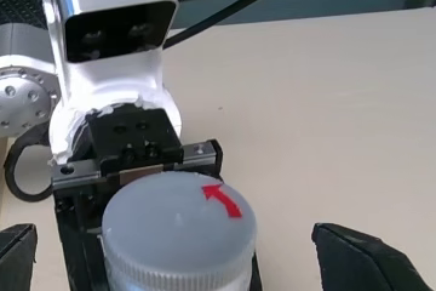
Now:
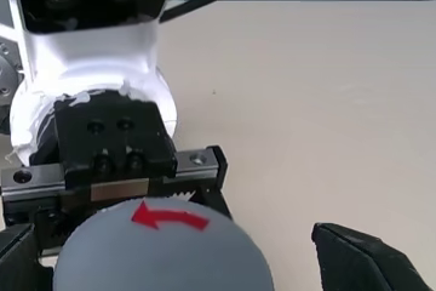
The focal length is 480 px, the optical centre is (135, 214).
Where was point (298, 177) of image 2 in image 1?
[302, 179]
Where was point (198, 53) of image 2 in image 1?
[203, 76]
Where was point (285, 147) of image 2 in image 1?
[288, 153]
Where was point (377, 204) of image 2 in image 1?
[376, 198]
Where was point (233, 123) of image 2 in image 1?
[239, 135]
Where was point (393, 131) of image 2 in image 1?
[389, 131]
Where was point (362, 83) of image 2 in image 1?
[359, 90]
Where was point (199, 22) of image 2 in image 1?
[203, 47]
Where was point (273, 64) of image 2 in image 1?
[274, 80]
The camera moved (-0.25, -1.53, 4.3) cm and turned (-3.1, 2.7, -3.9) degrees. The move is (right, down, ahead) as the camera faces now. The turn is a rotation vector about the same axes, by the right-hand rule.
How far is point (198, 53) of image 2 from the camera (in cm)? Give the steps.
Same point in image 1: (203, 76)
Lens distortion: small
Without the rotation = (203, 76) rotated by (3.1, -2.7, 3.9) degrees = (191, 53)
Disparity in x = 191 − 198 = -7 px, too small to triangulate
Depth ≈ 55.7 cm
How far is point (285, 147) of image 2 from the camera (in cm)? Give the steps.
Same point in image 1: (288, 153)
Lens distortion: small
Without the rotation = (288, 153) rotated by (3.1, -2.7, 3.9) degrees = (269, 137)
Disparity in x = 269 − 285 = -16 px
Pixels from centre = 269 − 135 = 134 px
Depth = (focal length × move right − pixels from centre × move ahead) / disparity = (480 × (-0.25) − 134 × 4.3) / (-16) = (-120 − 576.2) / (-16) = -696.2 / (-16) = 43.5 cm
